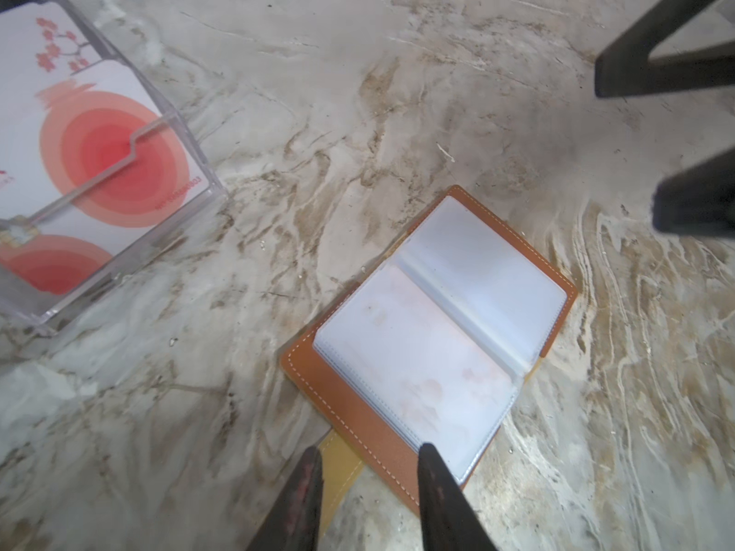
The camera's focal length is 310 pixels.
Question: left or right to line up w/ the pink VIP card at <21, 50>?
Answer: The answer is left.

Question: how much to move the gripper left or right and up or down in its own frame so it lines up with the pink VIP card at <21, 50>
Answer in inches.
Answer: Move 5.6 in to the left and 4.4 in up.

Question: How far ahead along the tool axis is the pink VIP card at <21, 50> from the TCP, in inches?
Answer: Estimated 3.8 in.

